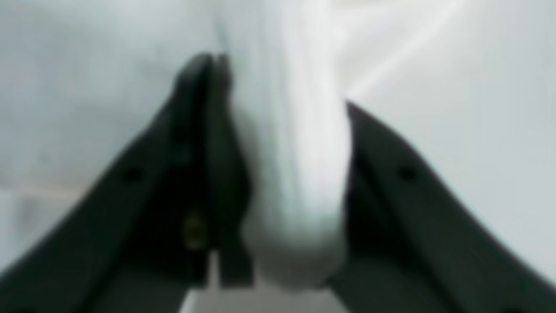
(1) Find which of pixel (334, 215) and pixel (14, 290) lies farther from the camera.
Solution: Pixel (334, 215).
(2) In this picture, how far from the camera is pixel (72, 297)? In mm, please. Roughly is fine.
Solution: Roughly 62 millimetres.
(3) Where along the depth axis is pixel (27, 286), counting from the camera? In mm, please. Roughly is fine.
Solution: Roughly 64 millimetres.
(4) Determine whether pixel (73, 239) is located at a distance greater than 44 millimetres from the camera.
Solution: Yep.
